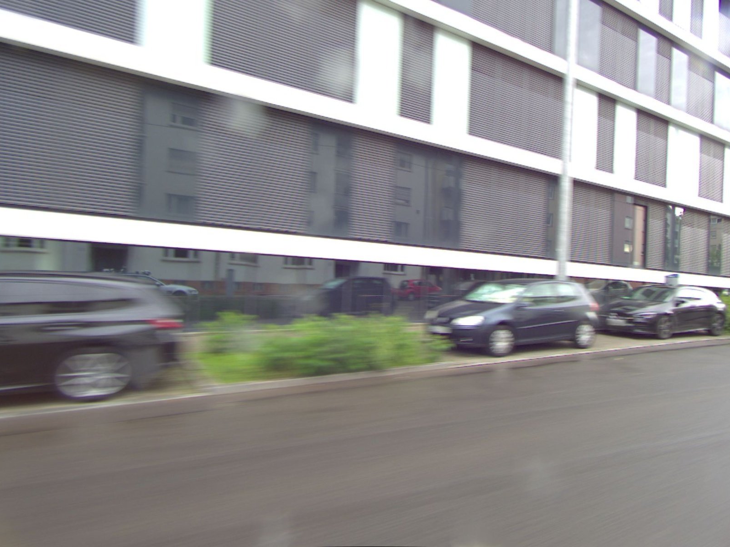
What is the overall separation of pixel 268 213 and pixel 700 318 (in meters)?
12.6

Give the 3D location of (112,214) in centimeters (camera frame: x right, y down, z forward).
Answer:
(-550, -124, 994)

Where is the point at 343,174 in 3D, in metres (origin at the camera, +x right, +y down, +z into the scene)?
(-0.60, -2.63, 12.51)

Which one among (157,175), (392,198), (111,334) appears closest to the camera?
(111,334)

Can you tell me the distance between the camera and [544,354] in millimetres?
8790

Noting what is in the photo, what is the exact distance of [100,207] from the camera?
31.9 ft

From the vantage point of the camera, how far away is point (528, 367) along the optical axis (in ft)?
24.7

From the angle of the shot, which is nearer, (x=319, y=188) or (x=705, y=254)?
(x=319, y=188)

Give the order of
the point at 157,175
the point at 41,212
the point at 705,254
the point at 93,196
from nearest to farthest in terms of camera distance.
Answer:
the point at 41,212 < the point at 93,196 < the point at 157,175 < the point at 705,254

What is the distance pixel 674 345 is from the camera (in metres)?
10.4

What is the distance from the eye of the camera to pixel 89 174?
9.66 m

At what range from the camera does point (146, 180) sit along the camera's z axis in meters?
10.2

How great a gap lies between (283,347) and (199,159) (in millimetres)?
6173

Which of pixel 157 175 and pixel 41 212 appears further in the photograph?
pixel 157 175

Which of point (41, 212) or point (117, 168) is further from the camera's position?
point (117, 168)

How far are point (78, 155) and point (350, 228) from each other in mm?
6495

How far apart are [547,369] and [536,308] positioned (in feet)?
6.52

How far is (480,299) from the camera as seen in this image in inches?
373

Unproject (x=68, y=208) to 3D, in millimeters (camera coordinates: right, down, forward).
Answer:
(-6198, -1310, 9557)

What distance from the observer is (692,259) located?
22.0 metres

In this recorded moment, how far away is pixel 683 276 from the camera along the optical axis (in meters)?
20.9

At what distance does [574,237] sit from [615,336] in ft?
22.2

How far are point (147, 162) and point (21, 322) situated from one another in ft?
19.9
